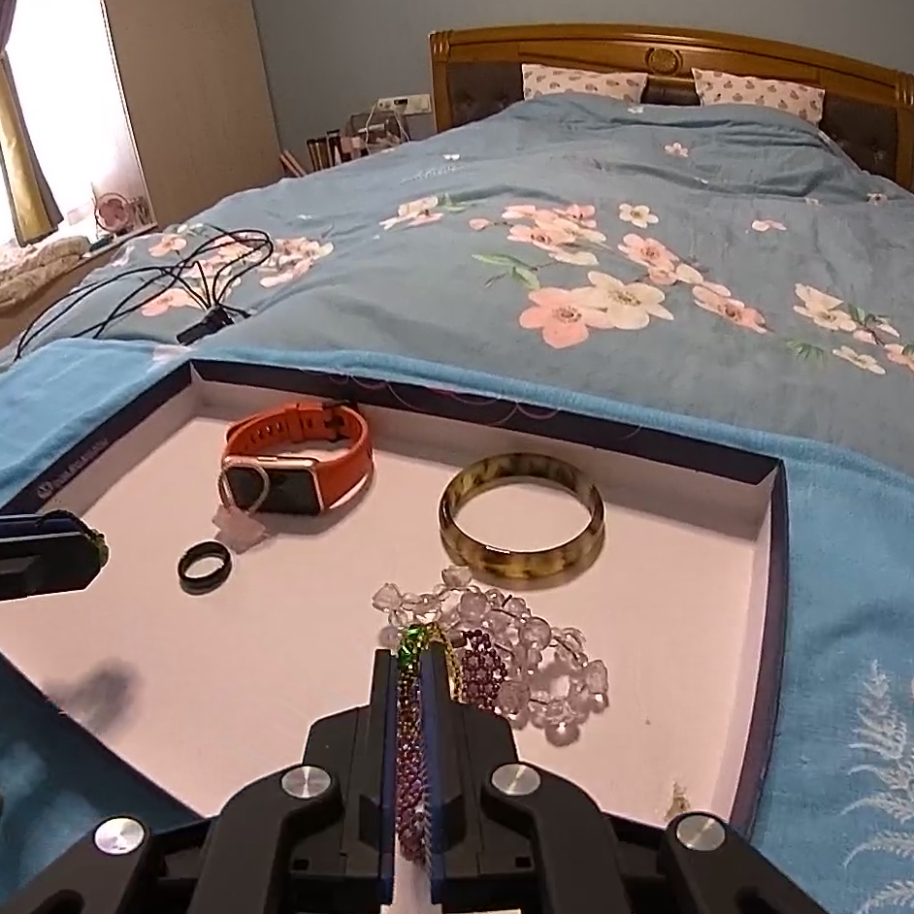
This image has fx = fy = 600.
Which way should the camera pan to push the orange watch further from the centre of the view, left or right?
Right.
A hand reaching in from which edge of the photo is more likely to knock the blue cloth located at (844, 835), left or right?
Right.
